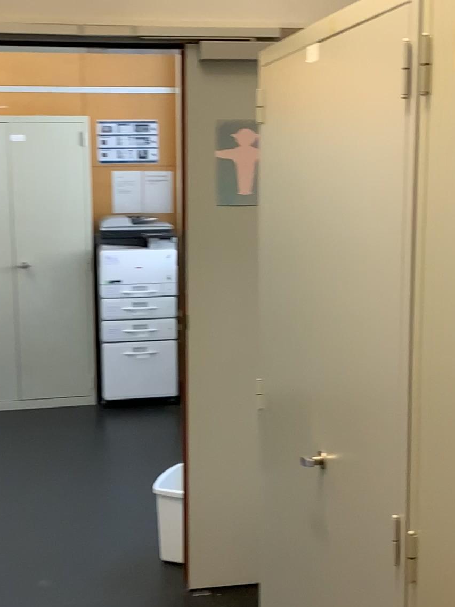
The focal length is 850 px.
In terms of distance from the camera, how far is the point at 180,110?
118 inches

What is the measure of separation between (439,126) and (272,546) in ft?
4.50

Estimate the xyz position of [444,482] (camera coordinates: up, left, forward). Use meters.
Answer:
(-0.27, -0.33, 1.30)

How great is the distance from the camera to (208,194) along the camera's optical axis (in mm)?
3007

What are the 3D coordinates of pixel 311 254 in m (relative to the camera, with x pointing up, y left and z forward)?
(0.11, -0.19, 1.89)

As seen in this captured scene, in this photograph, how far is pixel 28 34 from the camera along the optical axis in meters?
2.74

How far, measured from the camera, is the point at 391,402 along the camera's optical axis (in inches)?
58.5

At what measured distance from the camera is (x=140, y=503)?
4.04 m

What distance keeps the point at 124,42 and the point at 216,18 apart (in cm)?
33

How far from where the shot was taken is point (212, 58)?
2.91m

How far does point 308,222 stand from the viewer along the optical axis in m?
1.91

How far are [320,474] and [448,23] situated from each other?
1.03 m

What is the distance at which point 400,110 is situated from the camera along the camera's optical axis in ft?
4.56

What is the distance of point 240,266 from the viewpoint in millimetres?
3062

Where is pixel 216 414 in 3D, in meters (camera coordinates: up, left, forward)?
(-0.41, 0.04, 3.14)
